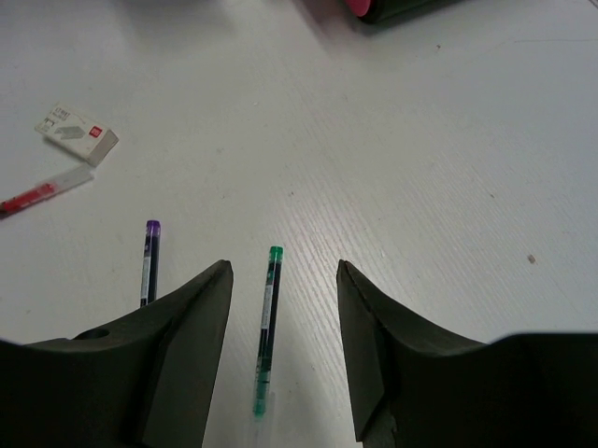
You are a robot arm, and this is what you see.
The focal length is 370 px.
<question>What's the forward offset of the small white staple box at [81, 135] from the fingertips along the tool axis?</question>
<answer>approx. 15.5 cm</answer>
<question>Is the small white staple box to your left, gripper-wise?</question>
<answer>yes</answer>
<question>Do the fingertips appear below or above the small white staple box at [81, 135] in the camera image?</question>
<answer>below</answer>
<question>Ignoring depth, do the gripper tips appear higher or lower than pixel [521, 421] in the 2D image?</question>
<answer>higher</answer>
